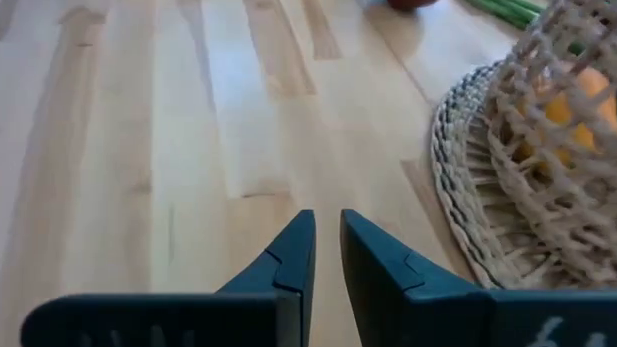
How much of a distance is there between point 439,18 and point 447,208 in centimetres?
27.8

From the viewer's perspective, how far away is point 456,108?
284mm

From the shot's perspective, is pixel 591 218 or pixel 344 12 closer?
pixel 591 218

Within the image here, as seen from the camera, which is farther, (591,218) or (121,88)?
(121,88)

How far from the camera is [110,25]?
0.303 metres

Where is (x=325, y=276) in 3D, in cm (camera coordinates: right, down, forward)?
(1.0, 6.0, 19.0)

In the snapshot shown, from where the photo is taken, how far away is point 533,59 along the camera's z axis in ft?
0.697

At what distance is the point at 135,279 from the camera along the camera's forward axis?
0.571ft

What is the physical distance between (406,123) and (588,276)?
0.512 ft

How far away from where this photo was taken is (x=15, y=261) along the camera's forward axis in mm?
171

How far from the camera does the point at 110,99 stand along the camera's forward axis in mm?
249

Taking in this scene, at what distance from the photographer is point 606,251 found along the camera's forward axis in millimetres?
178

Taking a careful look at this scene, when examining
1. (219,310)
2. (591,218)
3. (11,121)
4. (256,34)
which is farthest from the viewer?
(256,34)

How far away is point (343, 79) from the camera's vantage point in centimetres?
30.0

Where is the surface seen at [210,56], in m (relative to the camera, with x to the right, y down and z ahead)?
(-0.088, -0.106, 0.295)

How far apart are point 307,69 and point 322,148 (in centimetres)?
9.4

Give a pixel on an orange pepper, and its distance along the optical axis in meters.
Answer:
(561, 111), 0.189 meters

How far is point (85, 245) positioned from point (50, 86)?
5.82 inches
